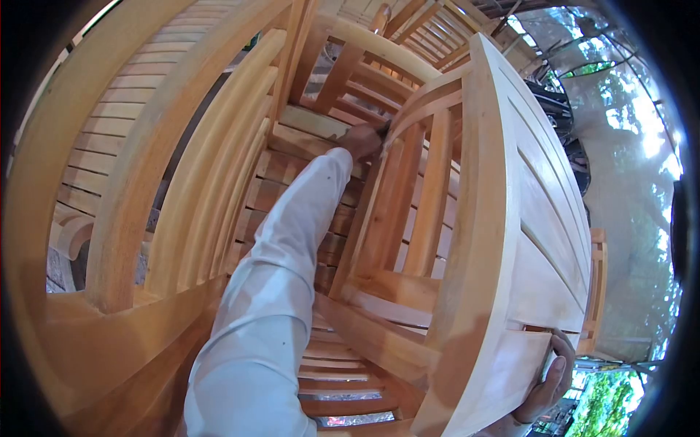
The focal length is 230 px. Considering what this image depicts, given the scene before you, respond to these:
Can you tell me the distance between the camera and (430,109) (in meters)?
0.321

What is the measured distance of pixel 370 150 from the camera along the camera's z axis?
45.6 centimetres

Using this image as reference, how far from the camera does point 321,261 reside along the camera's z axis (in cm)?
55.9

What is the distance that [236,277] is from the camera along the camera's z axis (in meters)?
0.241

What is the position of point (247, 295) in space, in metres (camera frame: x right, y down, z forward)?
(-0.104, 0.069, 0.214)

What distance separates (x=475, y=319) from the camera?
0.124 meters

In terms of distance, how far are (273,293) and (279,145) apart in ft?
1.409

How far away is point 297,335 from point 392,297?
0.117m

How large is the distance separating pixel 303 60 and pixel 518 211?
52.5 centimetres

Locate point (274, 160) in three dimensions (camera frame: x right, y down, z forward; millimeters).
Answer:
(-179, -174, 524)

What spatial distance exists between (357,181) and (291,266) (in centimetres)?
42.0

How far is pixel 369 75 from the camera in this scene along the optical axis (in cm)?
45.5

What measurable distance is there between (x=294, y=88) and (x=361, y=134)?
23.2 cm

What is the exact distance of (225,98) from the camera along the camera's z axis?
154mm

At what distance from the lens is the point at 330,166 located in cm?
36.2

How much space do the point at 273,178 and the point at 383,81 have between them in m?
0.369

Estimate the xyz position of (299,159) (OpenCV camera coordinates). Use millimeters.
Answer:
(-118, -184, 554)

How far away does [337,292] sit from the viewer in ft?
1.363
